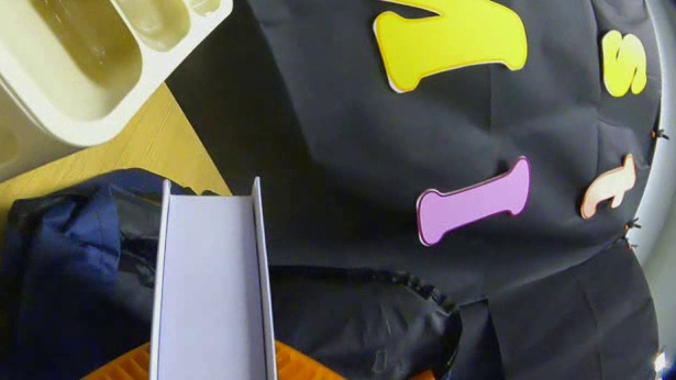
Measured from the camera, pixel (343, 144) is 0.564 m away.
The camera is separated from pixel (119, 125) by 0.119 m.
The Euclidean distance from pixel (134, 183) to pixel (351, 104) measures 0.344 m.
